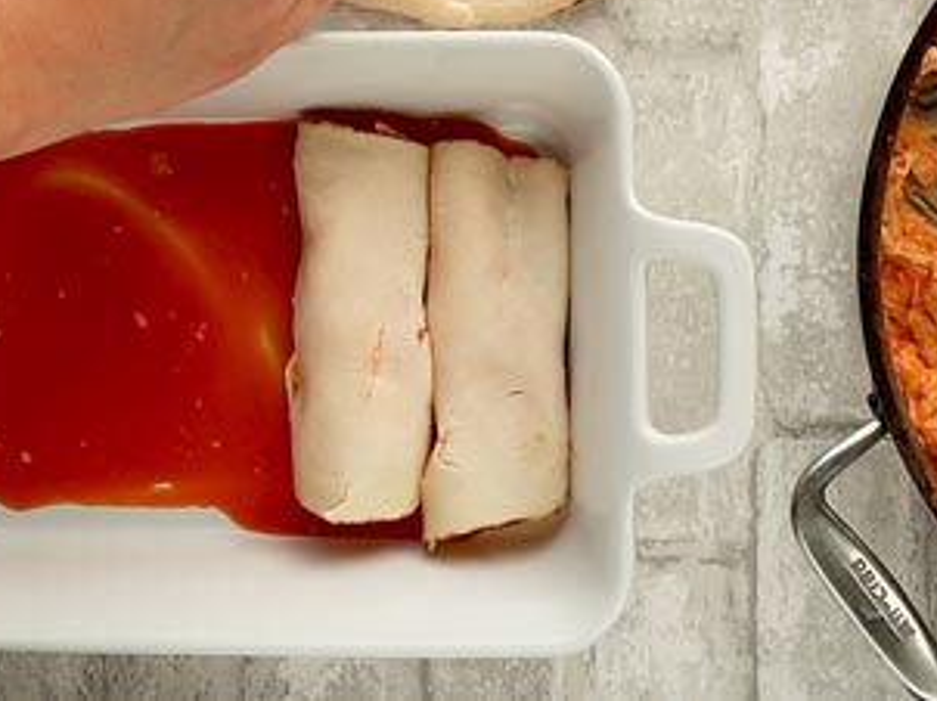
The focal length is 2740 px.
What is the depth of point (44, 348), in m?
1.02
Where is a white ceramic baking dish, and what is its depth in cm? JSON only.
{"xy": [203, 553], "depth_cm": 101.4}
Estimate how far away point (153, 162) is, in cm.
102.2
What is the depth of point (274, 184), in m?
1.02
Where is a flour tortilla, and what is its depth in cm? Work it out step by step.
Position in the image: (497, 339)
Edges: (491, 528), (497, 153)
Size in the image = √((497 - 491)² + (528 - 153)²) = 375 px
Physical size ≈ 13.7 cm
Depth = focal length · physical size / size in the image = 2740 · 13.7 / 375 = 100.1 cm
